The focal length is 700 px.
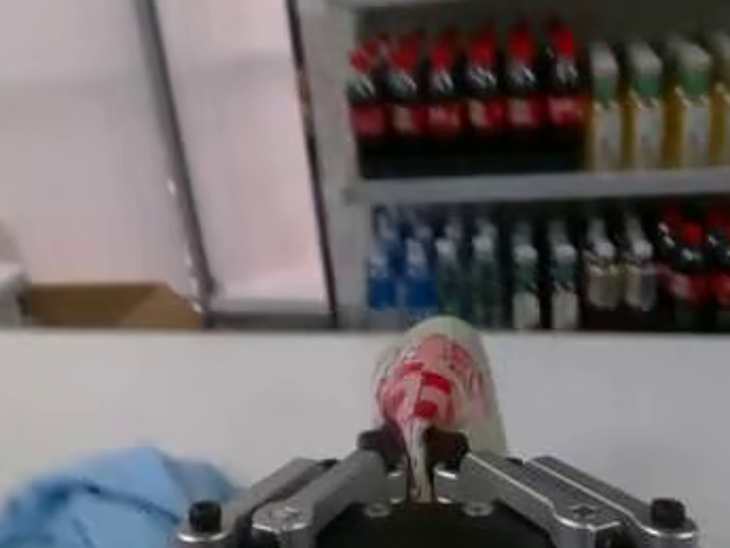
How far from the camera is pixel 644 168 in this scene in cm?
123.3

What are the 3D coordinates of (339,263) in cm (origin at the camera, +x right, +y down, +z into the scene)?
(-5.5, -2.3, 154.3)

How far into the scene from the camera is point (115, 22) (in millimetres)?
1940

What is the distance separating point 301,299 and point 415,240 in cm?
79.8

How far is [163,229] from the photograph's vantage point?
2178 mm

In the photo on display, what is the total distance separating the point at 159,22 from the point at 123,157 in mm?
419

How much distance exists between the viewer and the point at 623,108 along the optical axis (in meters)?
1.218

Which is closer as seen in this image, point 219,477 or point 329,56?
point 219,477

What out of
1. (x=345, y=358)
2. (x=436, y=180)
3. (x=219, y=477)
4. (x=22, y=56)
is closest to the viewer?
(x=219, y=477)

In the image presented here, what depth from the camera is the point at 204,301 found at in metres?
2.238

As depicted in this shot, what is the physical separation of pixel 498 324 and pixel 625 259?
0.273 metres

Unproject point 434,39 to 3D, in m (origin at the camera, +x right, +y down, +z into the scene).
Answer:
(0.140, -0.468, 1.389)

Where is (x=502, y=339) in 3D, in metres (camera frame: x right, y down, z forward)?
(0.125, 0.059, 0.632)

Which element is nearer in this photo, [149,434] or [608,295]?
[149,434]

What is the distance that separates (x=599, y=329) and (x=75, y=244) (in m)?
1.685

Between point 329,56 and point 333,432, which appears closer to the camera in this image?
point 333,432

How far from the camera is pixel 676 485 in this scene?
44.9 cm

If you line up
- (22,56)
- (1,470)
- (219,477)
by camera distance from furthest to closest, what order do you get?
(22,56)
(1,470)
(219,477)

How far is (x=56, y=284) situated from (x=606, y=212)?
178.0 cm

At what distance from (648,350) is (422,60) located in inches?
33.28

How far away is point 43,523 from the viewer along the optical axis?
1.389 feet

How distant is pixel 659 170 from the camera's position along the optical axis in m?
1.226

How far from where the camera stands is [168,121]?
1.998 meters
